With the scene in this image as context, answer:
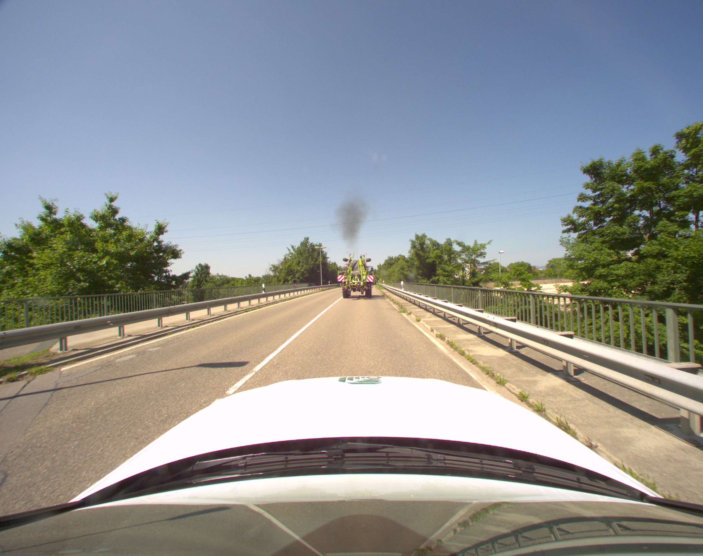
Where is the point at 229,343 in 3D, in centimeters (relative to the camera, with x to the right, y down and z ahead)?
(-316, 166, 655)

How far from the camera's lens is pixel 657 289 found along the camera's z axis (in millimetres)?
12858

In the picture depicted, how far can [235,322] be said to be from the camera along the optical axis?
32.5 feet

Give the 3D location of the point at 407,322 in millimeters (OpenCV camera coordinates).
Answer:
(1762, 1558, 9105)

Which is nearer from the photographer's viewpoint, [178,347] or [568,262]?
[178,347]

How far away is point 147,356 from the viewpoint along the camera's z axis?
571 centimetres

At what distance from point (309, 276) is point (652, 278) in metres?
45.6

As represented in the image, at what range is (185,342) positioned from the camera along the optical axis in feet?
22.7

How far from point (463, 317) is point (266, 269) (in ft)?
163

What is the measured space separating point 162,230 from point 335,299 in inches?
469

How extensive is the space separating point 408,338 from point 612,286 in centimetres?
1616

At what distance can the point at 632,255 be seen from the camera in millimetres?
16014

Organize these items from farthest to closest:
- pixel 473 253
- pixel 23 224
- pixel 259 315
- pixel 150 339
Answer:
pixel 473 253, pixel 23 224, pixel 259 315, pixel 150 339

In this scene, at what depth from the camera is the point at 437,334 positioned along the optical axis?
6.82m

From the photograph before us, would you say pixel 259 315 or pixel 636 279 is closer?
pixel 259 315

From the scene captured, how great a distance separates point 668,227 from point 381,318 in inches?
624

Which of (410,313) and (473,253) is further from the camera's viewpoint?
(473,253)

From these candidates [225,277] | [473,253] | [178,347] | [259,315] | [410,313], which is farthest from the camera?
[225,277]

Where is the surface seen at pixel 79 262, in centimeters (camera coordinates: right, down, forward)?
(-1276, -62, 1211)

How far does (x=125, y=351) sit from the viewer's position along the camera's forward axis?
604 centimetres

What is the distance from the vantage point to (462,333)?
22.0 feet

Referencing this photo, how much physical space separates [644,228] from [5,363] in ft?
82.4

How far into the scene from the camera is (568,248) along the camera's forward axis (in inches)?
607
